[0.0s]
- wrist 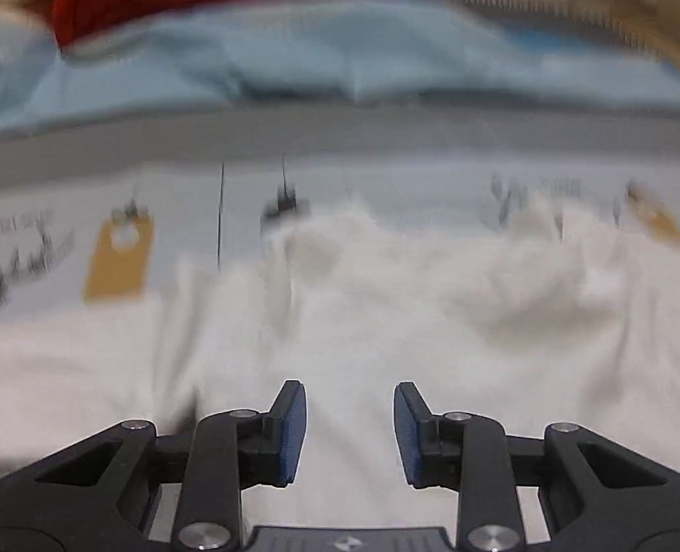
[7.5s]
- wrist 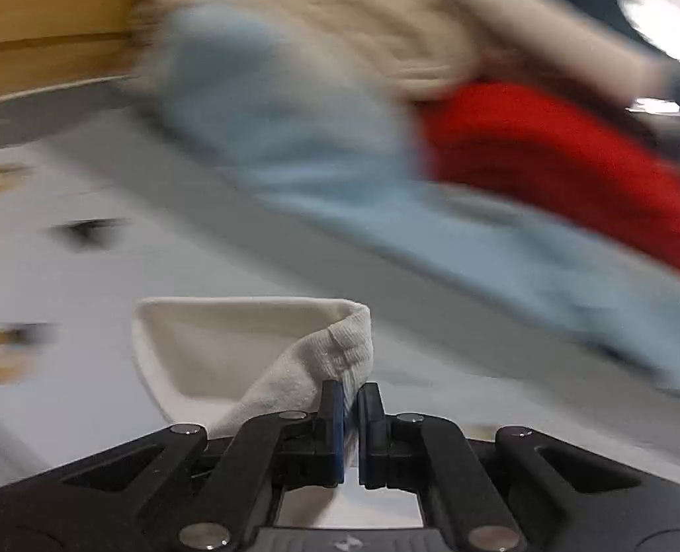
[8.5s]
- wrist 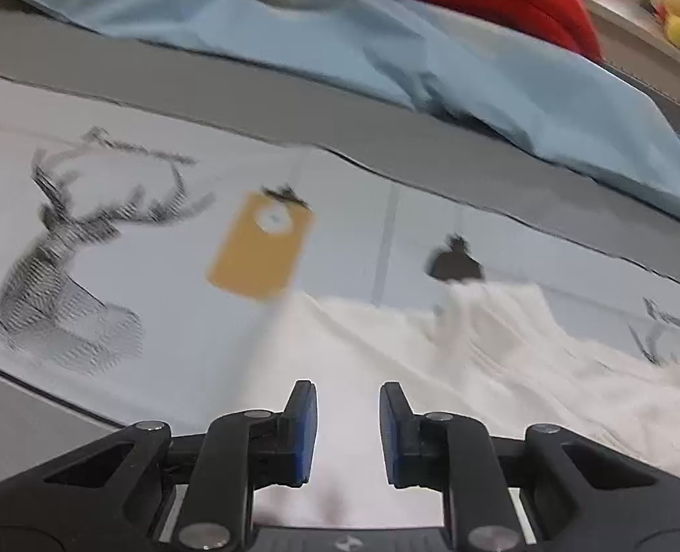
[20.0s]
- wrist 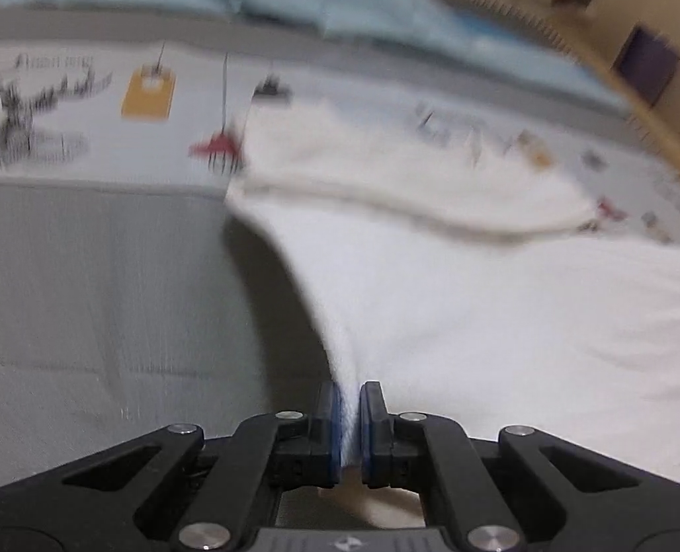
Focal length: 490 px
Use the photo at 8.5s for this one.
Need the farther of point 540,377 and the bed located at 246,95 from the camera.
The bed located at 246,95

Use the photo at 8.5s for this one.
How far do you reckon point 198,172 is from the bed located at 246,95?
15.8 centimetres

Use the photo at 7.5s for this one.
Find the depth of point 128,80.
81.3 centimetres

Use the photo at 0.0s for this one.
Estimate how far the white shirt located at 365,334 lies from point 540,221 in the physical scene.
24.8 centimetres

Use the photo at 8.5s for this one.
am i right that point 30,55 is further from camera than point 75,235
Yep

